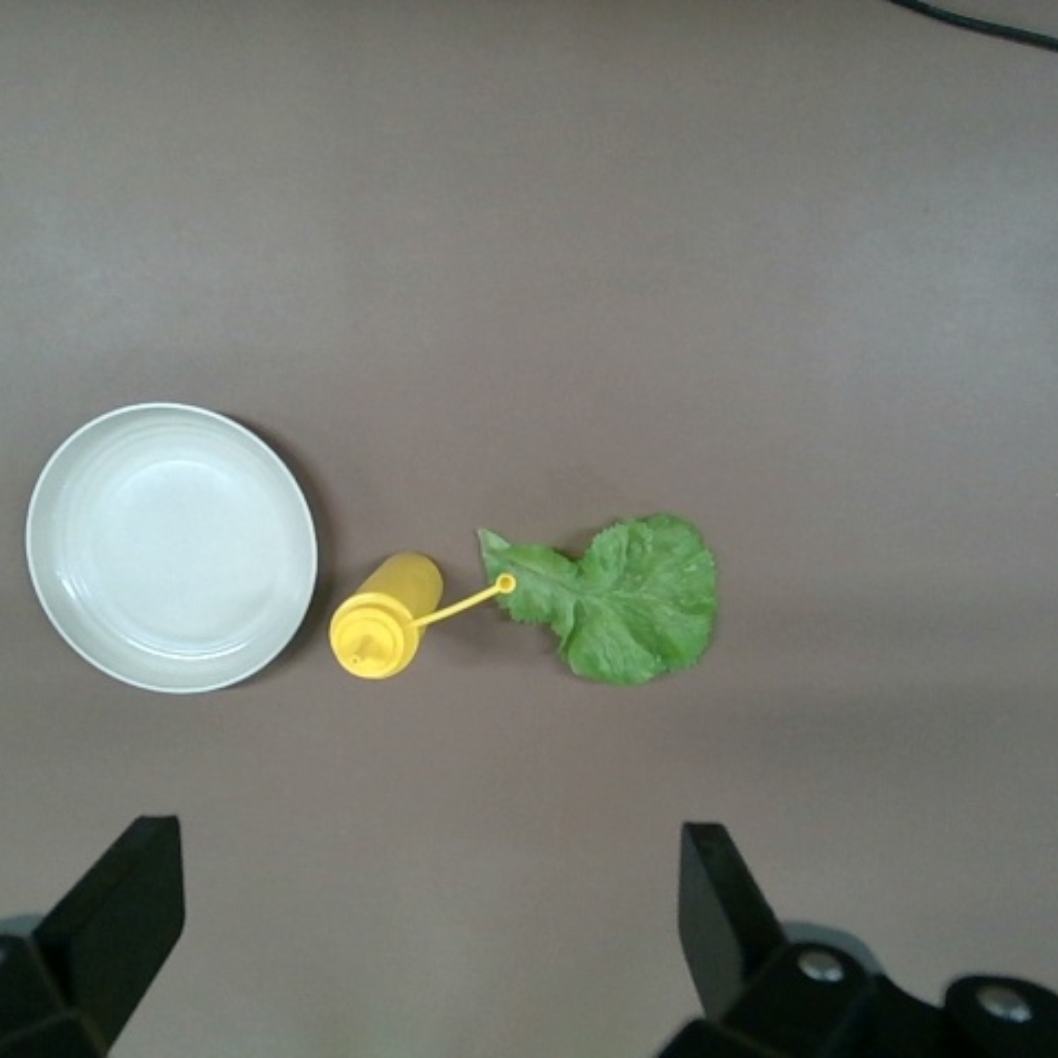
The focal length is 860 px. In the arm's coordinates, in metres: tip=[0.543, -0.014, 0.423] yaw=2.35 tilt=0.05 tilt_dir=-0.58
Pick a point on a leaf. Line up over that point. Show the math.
Leaf: at (629, 607)
Where the gripper would land: (500, 542)
Gap right in the picture ~ 0.086 m
Gap up in the picture ~ -0.043 m
Picture right, in the arm's axes = (cos(yaw), sin(yaw)) = (cos(2.35), sin(2.35)) = (-0.703, 0.711)
Picture up, in the arm's axes = (-sin(yaw), cos(yaw)) = (-0.711, -0.703)
Move = gap right * picture right + gap up * picture up = 0.086 * (-0.703, 0.711) + (-0.043) * (-0.711, -0.703) = (-0.030, 0.091) m
New position = tip + move = (0.543, -0.014) + (-0.030, 0.091) = (0.513, 0.077) m
Distance to move = sqrt((-0.030)**2 + 0.091**2) = 0.096 m
Lined up before moving (within 0.02 m)? 0.096 >= 0.02, so no
